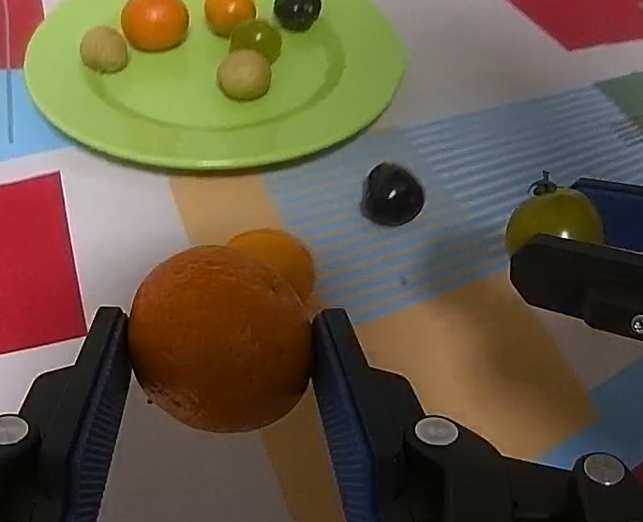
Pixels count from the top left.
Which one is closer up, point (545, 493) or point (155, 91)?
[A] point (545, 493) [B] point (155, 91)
[A]
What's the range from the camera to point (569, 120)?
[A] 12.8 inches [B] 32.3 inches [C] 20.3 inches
[A]
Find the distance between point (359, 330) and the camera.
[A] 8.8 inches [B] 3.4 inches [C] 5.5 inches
[A]
